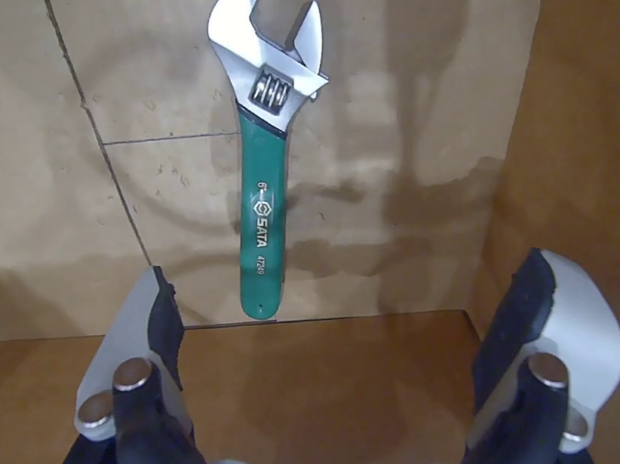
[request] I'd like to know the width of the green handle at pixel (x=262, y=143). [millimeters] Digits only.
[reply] 20
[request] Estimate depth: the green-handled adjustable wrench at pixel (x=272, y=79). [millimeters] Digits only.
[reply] 132
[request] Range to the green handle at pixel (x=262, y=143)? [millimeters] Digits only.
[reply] 146
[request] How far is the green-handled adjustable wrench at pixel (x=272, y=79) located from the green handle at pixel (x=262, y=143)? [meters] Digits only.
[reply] 0.025
